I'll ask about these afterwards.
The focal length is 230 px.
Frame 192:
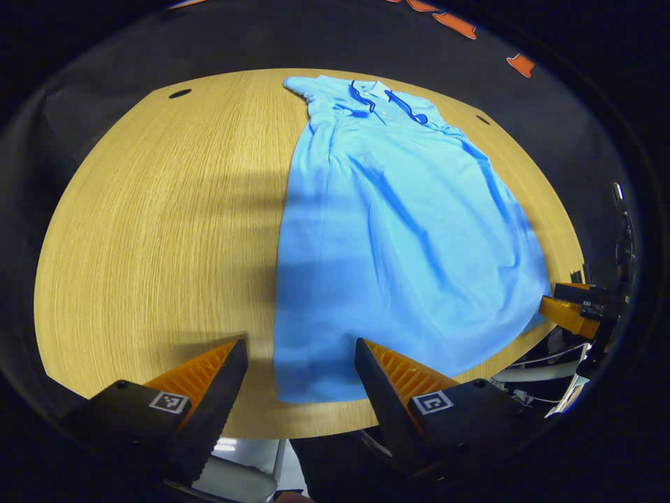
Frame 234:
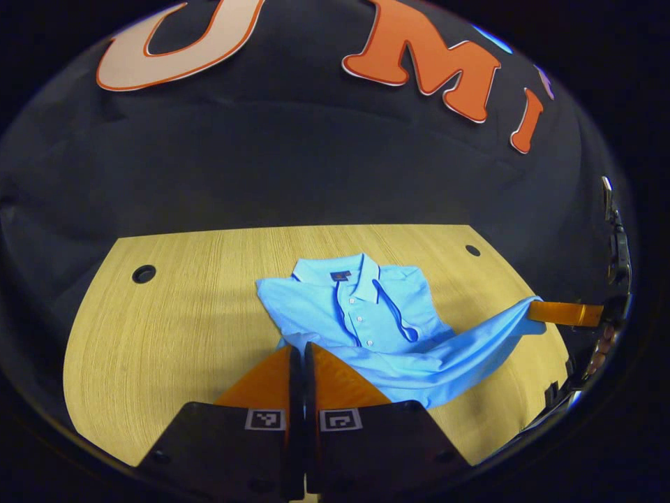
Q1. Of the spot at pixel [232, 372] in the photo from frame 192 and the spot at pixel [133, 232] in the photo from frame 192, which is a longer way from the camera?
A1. The spot at pixel [133, 232] in the photo from frame 192, I'd say.

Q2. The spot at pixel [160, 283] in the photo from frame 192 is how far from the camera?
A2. 14.3 centimetres, roughly.

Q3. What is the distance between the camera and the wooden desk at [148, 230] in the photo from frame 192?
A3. 15.8 centimetres or so.

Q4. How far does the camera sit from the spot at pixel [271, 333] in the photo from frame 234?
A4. The spot at pixel [271, 333] in the photo from frame 234 sits about 30.5 centimetres away.

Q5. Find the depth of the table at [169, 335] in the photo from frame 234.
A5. 25.3 centimetres.

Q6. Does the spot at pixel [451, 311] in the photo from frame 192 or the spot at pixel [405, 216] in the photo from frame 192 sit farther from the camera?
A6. The spot at pixel [405, 216] in the photo from frame 192, by depth.

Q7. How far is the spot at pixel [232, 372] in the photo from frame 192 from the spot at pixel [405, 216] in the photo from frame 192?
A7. Around 20.2 centimetres, point to point.

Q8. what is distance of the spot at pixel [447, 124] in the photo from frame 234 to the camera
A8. Depth: 34.4 centimetres.

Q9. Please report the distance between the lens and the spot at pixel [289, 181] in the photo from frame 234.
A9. Estimated at 41.9 centimetres.

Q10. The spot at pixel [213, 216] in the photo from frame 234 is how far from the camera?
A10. Roughly 44.4 centimetres from the viewpoint.

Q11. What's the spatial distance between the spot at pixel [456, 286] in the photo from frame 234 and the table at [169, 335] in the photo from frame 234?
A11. The distance is about 58.3 centimetres.

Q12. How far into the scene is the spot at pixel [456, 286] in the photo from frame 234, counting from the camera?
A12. 46.4 centimetres.

